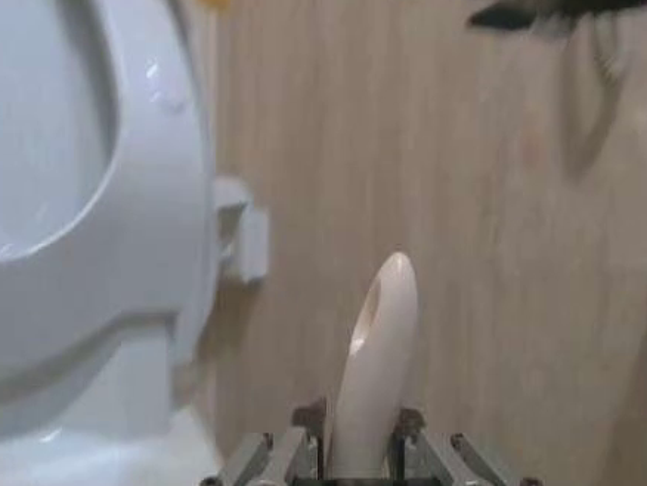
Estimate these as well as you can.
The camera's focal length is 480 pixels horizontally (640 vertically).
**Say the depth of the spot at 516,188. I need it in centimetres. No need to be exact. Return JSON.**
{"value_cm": 60}

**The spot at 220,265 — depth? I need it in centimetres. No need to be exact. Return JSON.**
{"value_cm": 86}

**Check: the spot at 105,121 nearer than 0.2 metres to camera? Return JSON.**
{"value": false}

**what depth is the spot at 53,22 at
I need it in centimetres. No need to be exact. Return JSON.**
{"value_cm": 46}

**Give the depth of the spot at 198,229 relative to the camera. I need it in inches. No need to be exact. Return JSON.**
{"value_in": 18}

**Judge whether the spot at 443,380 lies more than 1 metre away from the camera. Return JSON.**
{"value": false}

